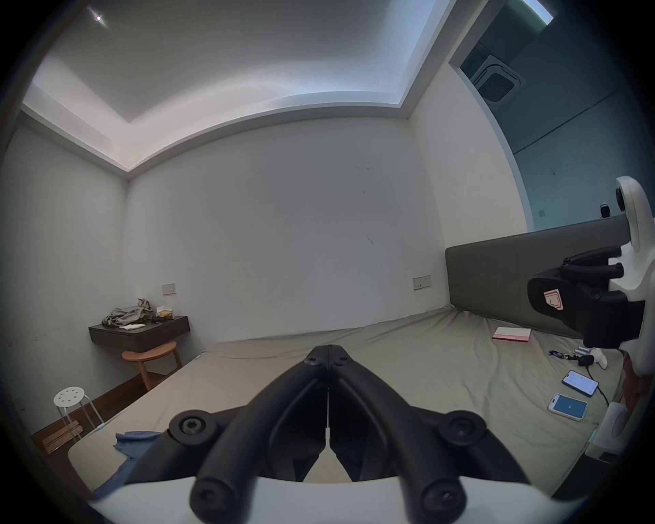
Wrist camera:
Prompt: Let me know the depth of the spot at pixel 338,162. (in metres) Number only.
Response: 1.477

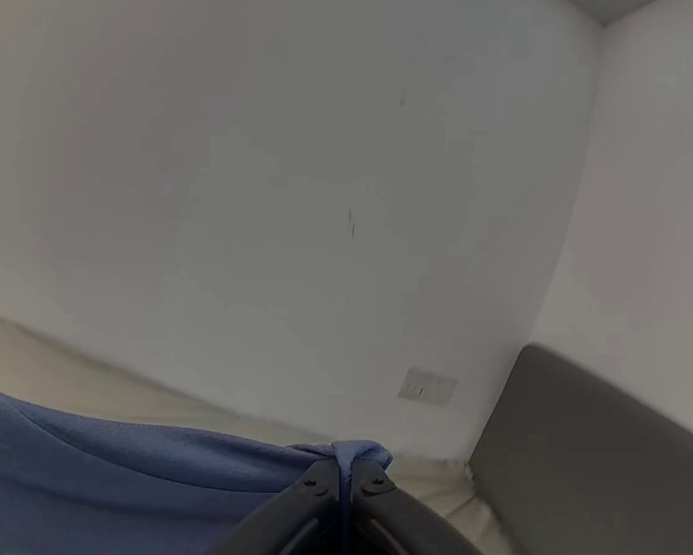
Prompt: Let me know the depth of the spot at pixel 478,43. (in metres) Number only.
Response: 0.942

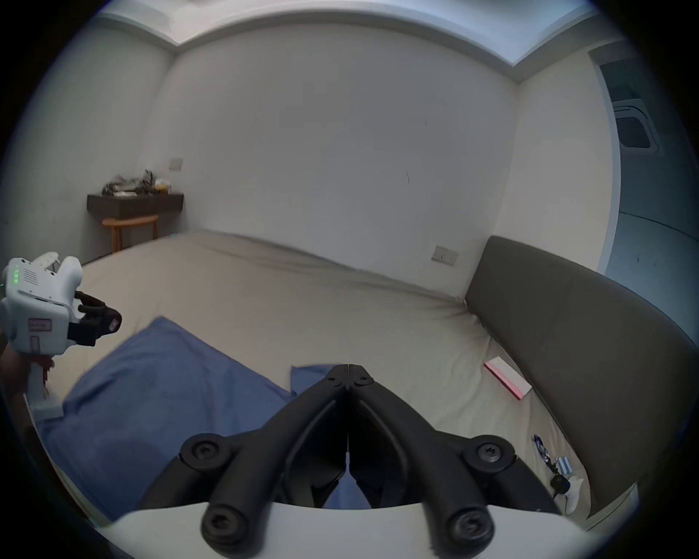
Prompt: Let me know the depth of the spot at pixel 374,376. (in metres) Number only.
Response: 0.500

